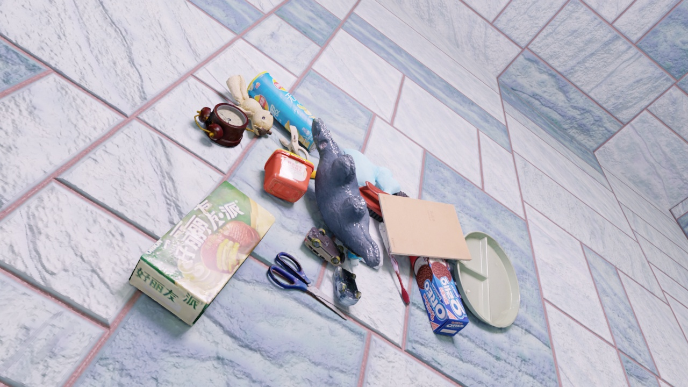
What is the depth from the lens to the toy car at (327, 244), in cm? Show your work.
Edges: (308, 231), (343, 262)
Real size parallel to the image plane: about 9.0 cm
Size in pixels = sqrt((343 - 308)^2 + (262 - 231)^2) = 47 px
Focal length: about 490 px
Depth = focal length * real size / size in pixels = 490 * 9.0 / 47 = 93.8 cm
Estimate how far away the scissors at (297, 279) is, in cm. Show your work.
Edges: (266, 274), (346, 318)
Real size parallel to the image plane: about 16.0 cm
Size in pixels = sqrt((346 - 266)^2 + (318 - 274)^2) = 91 px
Depth = focal length * real size / size in pixels = 490 * 16.0 / 91 = 86.2 cm
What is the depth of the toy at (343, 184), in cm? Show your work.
Edges: (321, 119), (362, 260)
Real size parallel to the image plane: about 29.8 cm
Size in pixels = sqrt((362 - 321)^2 + (260 - 119)^2) = 147 px
Depth = focal length * real size / size in pixels = 490 * 29.8 / 147 = 99.3 cm
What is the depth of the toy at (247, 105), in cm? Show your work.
Edges: (234, 75), (269, 134)
Real size parallel to the image plane: about 15.4 cm
Size in pixels = sqrt((269 - 234)^2 + (134 - 75)^2) = 69 px
Depth = focal length * real size / size in pixels = 490 * 15.4 / 69 = 109.4 cm
